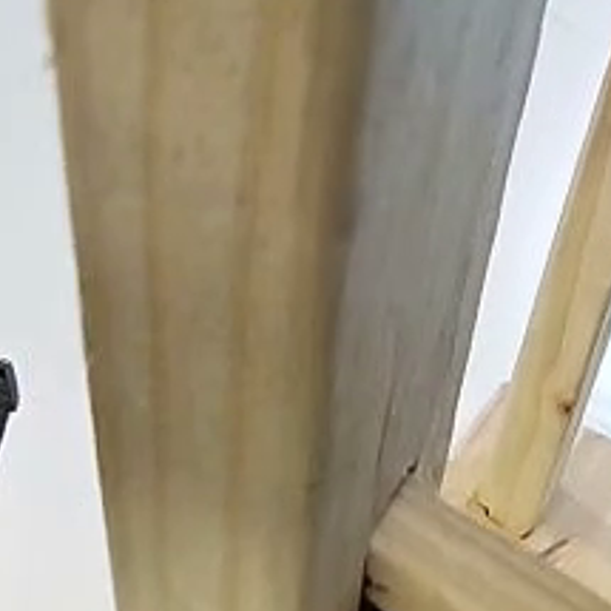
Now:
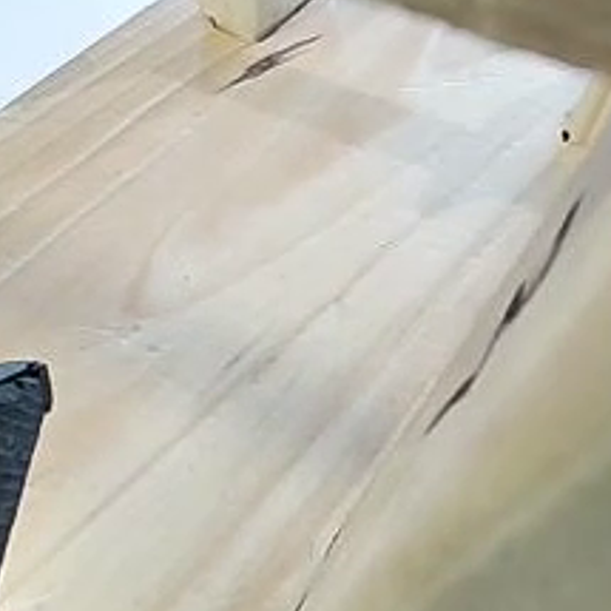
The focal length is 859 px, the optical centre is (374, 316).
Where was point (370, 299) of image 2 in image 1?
out of view
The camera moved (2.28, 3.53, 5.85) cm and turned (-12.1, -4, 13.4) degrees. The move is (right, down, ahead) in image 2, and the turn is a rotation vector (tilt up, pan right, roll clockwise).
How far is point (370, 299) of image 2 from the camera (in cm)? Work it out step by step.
In image 1: out of view, so can't triangulate
Depth ≈ 16.3 cm
